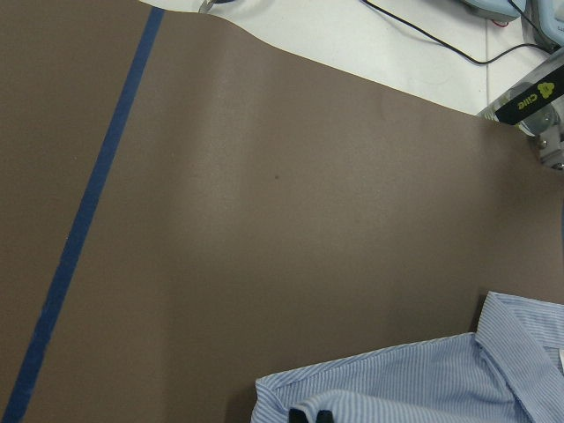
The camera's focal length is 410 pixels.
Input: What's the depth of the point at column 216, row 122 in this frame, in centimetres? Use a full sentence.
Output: From the lens, the point at column 216, row 122 is about 30.9 centimeters away.
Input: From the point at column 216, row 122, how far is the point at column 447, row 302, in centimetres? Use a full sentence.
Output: Between the point at column 216, row 122 and the point at column 447, row 302, the distance is 22.6 centimeters.
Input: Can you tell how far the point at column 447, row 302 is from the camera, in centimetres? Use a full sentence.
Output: From the lens, the point at column 447, row 302 is about 32.0 centimeters away.
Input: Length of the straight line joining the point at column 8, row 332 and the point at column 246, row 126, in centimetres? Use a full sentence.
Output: distance from the point at column 8, row 332 to the point at column 246, row 126 is roughly 20.4 centimeters
